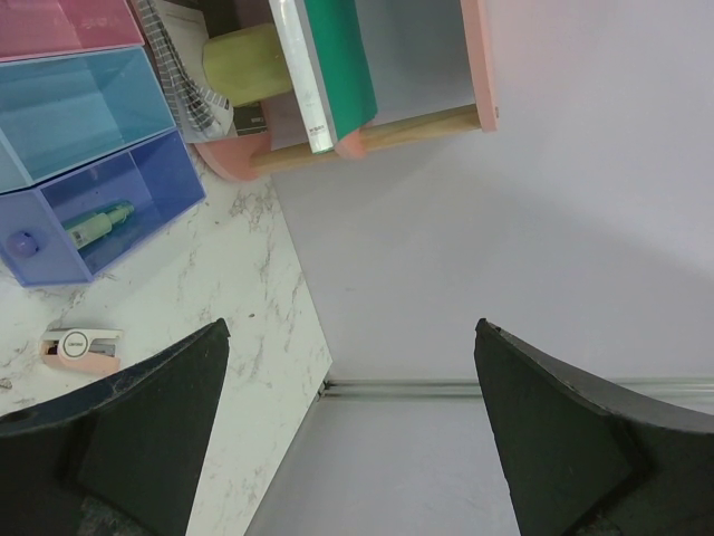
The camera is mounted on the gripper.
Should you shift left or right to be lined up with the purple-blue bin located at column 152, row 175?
left
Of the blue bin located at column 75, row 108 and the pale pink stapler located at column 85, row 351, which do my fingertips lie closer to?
the pale pink stapler
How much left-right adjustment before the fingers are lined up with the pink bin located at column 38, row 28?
left by 270 millimetres
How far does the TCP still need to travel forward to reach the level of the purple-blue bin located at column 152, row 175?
approximately 291 millimetres
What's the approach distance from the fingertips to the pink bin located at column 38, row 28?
approximately 323 millimetres
